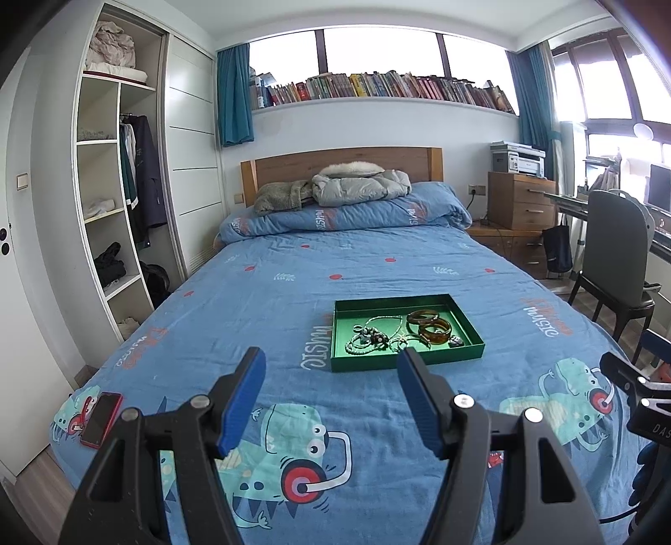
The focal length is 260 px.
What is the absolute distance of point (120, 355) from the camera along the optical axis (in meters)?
0.531

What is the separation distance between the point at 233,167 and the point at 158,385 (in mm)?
1919

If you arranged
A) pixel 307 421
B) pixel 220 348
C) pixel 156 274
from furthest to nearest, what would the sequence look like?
pixel 156 274 → pixel 220 348 → pixel 307 421

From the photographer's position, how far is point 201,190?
5.334 feet

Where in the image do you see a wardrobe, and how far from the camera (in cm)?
[122, 188], 93.6 cm

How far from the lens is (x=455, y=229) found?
1.430 meters

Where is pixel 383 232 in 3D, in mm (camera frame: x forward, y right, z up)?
(1398, 286, 281)

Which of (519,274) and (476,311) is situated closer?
(476,311)

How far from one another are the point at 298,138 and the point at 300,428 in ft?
6.453

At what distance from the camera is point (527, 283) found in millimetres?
699

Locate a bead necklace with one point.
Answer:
(369, 337)

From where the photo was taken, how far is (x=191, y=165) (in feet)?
4.826

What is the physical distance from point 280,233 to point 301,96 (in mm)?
1202

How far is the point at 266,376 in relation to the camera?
1.509ft

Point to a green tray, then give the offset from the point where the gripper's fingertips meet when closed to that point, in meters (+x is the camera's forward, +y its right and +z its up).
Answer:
[438, 355], offset (0.303, 0.196, -0.099)

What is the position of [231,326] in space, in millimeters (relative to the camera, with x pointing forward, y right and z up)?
(630, -263, -115)

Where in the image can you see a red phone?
(100, 419)

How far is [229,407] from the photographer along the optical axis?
74 millimetres

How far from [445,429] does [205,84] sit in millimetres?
2394

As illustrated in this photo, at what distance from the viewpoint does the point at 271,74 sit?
1.594 metres

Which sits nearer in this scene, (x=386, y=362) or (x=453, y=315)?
(x=386, y=362)
